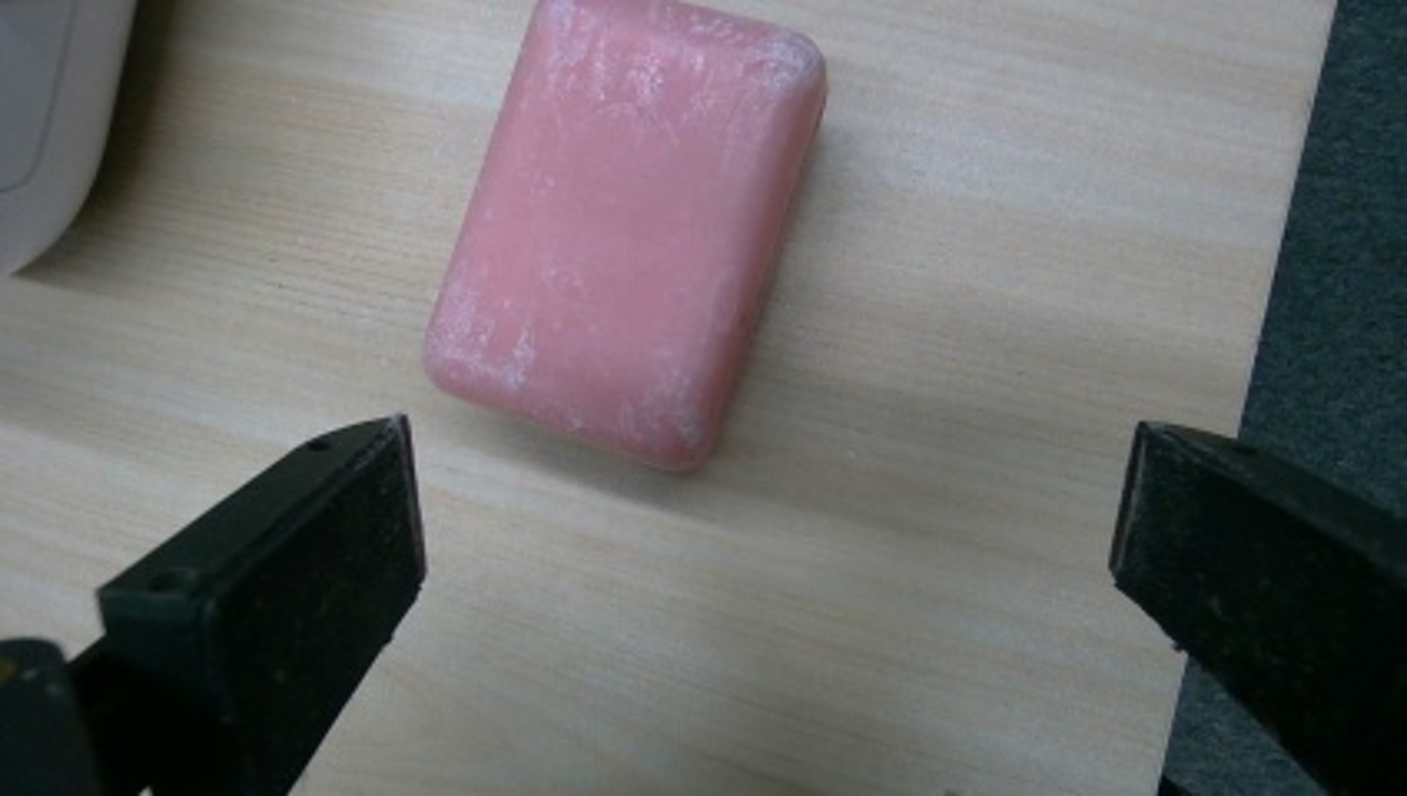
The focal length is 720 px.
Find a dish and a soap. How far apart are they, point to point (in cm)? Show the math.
Dish: at (51, 114), depth ≈ 13.2 cm
Soap: at (632, 227), depth ≈ 11.9 cm
Difference in the image plane ≈ 11.1 cm
Depth difference = 13.2 − 11.9 = 1.3 cm
Straight-line distance = √(difference in the image plane² + depth difference²) = √(11.1² + 1.3²) = 11.2 cm
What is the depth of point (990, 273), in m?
0.14
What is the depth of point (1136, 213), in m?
0.14
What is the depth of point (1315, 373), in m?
0.67
